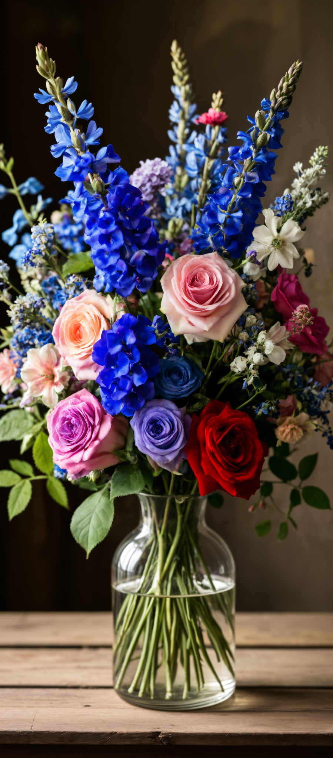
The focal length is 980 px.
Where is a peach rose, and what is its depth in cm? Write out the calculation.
Position in the image: (82, 330)
Opposite edges: (76, 378), (90, 289)
Size in pixels = √((90 − 76)² + (378 − 289)²) = 90 px
Physical size ≈ 8.1 cm
Depth = focal length × physical size / size in pixels = 980 × 8.1 / 90 = 88.2 cm
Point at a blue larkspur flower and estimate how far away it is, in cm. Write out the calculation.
Position in the image: (246, 201)
Opposite edges: (206, 251), (277, 111)
Size in pixels = √((277 − 206)² + (251 − 111)²) = 157 px
Physical size ≈ 14.1 cm
Depth = focal length × physical size / size in pixels = 980 × 14.1 / 157 = 88.0 cm
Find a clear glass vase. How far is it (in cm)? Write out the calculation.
Position in the image: (173, 609)
Opposite edges: (171, 496), (175, 708)
Size in pixels = √((175 − 171)² + (708 − 496)²) = 212 px
Physical size ≈ 21.4 cm
Depth = focal length × physical size / size in pixels = 980 × 21.4 / 212 = 98.9 cm
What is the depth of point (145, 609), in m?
0.978
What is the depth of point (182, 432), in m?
0.866
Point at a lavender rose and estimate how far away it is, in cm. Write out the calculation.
Position in the image: (84, 434)
Opposite edges: (70, 395), (99, 470)
Size in pixels = √((99 − 70)² + (470 − 395)²) = 80 px
Physical size ≈ 7.2 cm
Depth = focal length × physical size / size in pixels = 980 × 7.2 / 80 = 88.2 cm
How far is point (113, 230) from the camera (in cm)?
82.5
